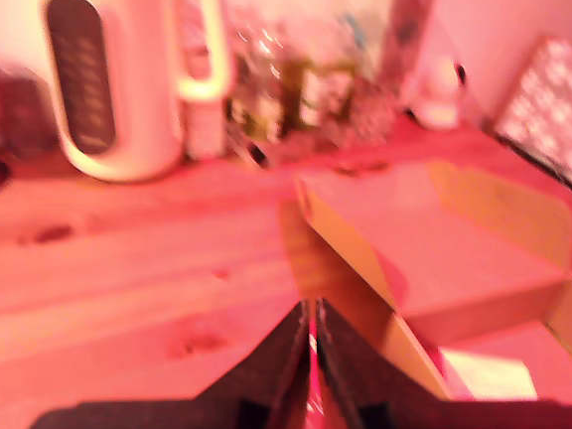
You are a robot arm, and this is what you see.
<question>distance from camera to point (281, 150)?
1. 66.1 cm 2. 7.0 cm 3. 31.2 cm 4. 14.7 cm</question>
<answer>1</answer>
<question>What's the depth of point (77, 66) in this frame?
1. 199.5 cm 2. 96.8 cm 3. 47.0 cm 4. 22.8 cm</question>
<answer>3</answer>
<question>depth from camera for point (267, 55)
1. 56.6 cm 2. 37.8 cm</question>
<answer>1</answer>
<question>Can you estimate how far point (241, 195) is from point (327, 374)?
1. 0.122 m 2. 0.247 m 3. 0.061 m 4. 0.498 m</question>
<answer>4</answer>
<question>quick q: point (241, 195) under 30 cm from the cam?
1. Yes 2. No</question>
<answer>2</answer>
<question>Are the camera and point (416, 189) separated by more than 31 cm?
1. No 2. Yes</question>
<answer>2</answer>
